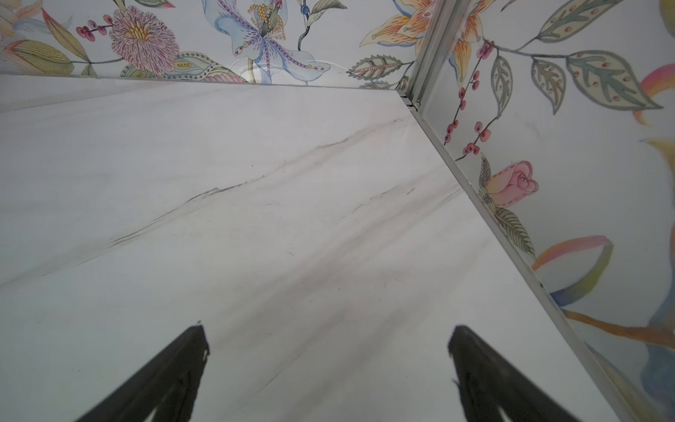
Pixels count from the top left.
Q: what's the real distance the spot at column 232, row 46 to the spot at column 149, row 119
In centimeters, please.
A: 18.5 cm
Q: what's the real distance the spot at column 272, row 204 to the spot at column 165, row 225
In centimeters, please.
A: 9.6 cm
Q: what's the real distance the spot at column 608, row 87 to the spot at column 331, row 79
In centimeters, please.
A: 36.9 cm
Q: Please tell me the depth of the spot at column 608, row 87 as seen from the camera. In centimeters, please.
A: 24.8 cm
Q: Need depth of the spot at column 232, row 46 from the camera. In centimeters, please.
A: 39.3 cm
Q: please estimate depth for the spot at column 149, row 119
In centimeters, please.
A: 29.9 cm
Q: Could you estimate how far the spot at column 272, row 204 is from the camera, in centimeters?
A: 25.3 cm
